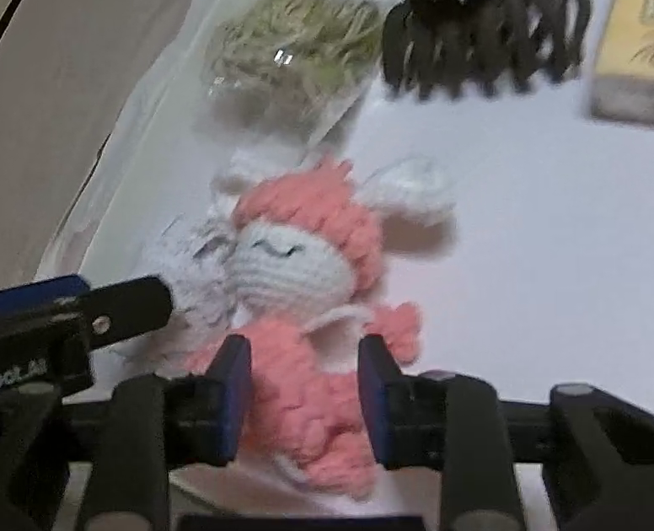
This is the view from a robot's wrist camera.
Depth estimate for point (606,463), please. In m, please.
0.069 meters.
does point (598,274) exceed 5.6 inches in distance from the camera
Yes.
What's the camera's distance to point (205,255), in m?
0.237 meters.
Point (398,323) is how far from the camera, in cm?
21.5 centimeters.
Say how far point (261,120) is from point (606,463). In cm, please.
24.6 centimeters.
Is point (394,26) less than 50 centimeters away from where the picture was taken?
Yes.
